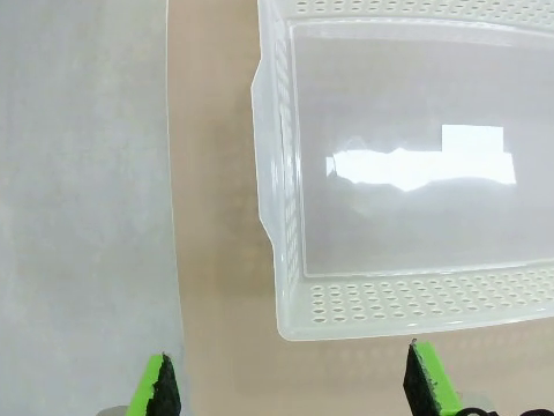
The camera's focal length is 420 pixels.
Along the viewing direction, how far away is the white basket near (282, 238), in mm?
Approximately 225mm.
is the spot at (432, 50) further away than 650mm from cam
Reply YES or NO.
NO.
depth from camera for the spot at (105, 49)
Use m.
Approximately 1.120m.
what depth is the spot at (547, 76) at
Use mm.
Approximately 266mm.
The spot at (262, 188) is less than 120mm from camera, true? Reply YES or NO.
NO.
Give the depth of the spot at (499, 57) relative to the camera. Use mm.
Approximately 267mm.
